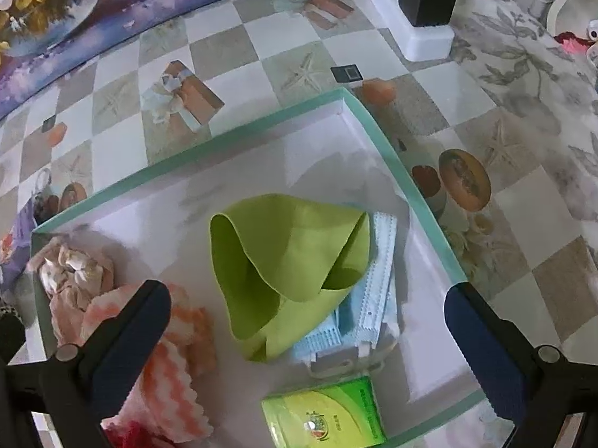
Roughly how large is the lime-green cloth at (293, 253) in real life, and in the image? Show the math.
Actual size ≈ 7.7 cm
Endpoints: (276, 194), (315, 327)
Apparent size = √((315 − 276)² + (327 − 194)²) = 139 px
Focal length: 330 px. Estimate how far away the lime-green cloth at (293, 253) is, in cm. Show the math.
Depth = focal length × actual size ÷ apparent size = 330 × 7.7 ÷ 139 = 18.3 cm
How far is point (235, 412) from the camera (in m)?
0.17
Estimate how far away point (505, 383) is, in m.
0.06
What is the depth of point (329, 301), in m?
0.17
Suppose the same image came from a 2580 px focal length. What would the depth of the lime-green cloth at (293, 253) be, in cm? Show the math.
Depth = focal length × actual size ÷ apparent size = 2580 × 7.7 ÷ 139 = 142.9 cm
